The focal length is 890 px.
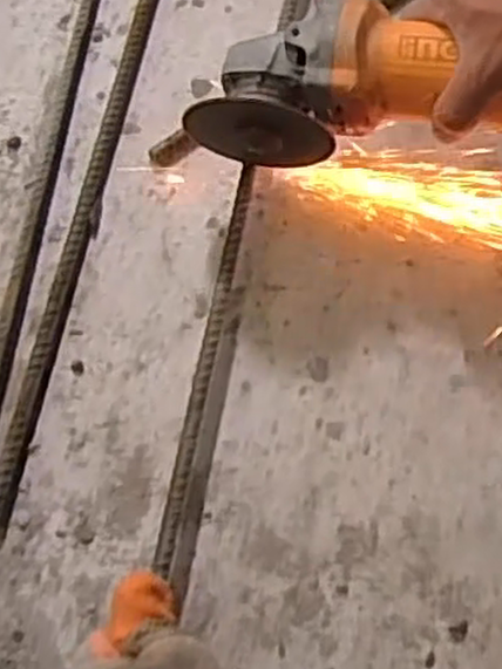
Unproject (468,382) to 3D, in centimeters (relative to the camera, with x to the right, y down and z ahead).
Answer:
(12.9, 2.7, 53.8)

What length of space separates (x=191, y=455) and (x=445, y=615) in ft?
0.51

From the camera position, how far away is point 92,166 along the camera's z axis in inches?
22.40

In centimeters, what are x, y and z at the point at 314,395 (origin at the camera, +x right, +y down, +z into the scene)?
(3.7, 3.4, 53.5)

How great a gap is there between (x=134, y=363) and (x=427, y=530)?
7.48 inches

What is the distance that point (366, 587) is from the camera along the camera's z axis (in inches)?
19.88

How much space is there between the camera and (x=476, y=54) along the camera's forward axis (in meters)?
0.44

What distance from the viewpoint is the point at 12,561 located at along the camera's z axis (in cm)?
51.0

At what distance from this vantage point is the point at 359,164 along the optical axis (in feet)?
1.83

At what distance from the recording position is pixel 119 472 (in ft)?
1.72

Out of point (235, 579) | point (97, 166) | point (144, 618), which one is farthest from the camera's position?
point (97, 166)

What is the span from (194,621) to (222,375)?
12.9cm

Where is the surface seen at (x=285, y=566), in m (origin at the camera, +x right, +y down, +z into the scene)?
(0.019, 0.121, 0.509)

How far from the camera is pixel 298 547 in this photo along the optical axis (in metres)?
0.51

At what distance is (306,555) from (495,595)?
10.1 cm

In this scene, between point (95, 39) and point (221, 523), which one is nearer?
point (221, 523)

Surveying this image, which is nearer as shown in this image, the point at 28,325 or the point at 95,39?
the point at 28,325

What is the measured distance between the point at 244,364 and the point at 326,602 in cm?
13.4

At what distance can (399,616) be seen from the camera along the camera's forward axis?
500 millimetres

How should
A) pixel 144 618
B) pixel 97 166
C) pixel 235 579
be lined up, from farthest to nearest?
pixel 97 166 → pixel 235 579 → pixel 144 618

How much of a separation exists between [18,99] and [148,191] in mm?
115

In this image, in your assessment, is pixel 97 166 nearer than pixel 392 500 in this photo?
No

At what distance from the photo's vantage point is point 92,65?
60.3 cm
